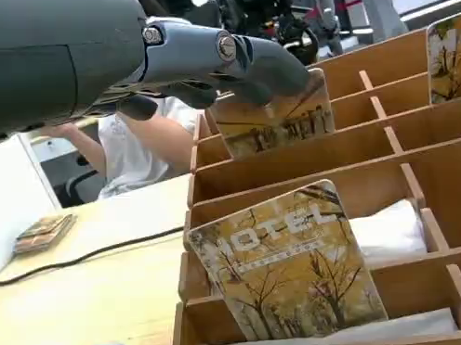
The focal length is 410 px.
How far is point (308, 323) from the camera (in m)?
0.141
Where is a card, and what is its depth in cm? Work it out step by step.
Position in the image: (277, 251)
Opposite edges: (225, 298), (358, 248)
Span in pixels = √((358 − 225)² + (298 − 248)²) = 142 px
Real span ≈ 4.8 cm
Depth = focal length × real span / span in pixels = 410 × 4.8 / 142 = 13.9 cm
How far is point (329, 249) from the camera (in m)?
0.129
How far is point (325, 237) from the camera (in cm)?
12.7
